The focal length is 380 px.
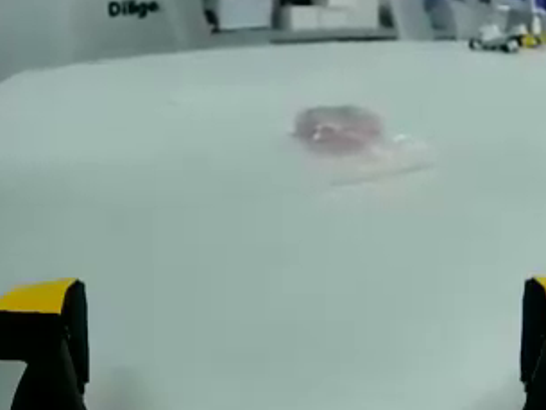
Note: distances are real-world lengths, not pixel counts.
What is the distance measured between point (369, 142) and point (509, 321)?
228 millimetres

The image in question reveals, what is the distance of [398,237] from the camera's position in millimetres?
214

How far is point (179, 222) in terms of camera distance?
238mm

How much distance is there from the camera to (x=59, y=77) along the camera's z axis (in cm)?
77.2

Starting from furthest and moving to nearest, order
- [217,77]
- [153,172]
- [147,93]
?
[217,77], [147,93], [153,172]

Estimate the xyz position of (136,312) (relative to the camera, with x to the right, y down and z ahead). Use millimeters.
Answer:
(-64, 53, 168)

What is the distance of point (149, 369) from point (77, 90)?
0.633m

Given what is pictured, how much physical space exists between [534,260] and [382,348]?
108 millimetres

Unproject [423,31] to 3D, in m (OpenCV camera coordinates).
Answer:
(0.786, -0.882, 1.721)

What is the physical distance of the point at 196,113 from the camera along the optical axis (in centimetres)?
45.2

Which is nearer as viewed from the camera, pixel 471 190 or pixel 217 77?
pixel 471 190

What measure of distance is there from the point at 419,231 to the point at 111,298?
17.4 centimetres

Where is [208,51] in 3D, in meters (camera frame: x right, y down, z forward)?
(-0.191, -0.432, 1.016)

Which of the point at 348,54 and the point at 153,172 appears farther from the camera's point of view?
the point at 348,54

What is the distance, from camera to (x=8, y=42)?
198.5cm

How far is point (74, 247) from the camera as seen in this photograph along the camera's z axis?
0.209 m

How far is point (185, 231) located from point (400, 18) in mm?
1738

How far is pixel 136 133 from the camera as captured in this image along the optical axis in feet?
1.298

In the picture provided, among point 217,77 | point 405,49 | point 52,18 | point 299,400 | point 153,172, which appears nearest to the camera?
point 299,400

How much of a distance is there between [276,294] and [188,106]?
0.369 meters

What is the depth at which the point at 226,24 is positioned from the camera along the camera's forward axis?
2254mm

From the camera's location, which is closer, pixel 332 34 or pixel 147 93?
pixel 147 93

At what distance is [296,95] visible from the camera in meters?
0.517
